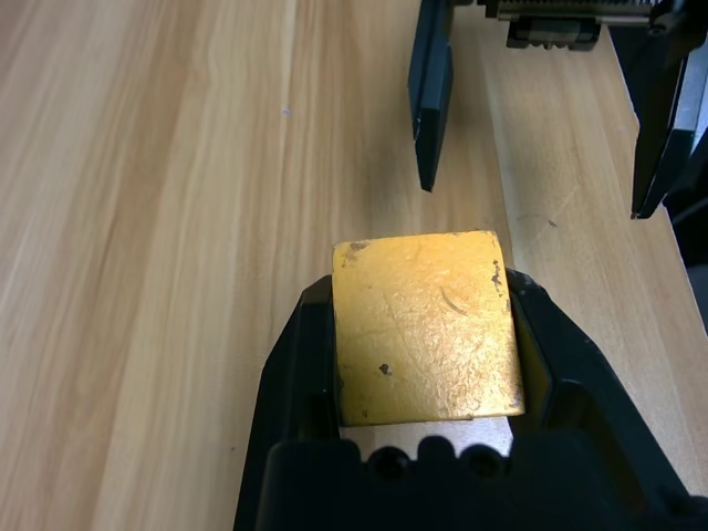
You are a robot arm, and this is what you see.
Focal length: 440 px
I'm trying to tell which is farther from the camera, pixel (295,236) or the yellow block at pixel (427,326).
Pixel (295,236).
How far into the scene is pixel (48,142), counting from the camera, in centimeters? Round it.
30 centimeters.
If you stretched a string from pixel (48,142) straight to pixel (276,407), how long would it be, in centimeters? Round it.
32 centimeters.
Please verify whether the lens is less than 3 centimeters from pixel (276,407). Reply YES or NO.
NO.
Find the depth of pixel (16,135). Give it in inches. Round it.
12 inches.
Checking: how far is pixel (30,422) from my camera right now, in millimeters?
230 millimeters.
